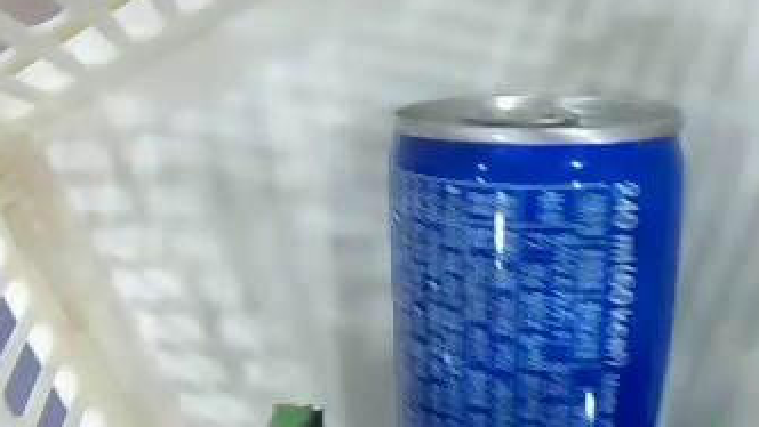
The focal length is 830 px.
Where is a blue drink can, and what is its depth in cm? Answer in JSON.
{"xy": [533, 206], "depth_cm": 12.1}
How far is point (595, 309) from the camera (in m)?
0.124
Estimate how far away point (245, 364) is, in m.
0.182
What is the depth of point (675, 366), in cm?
18.1
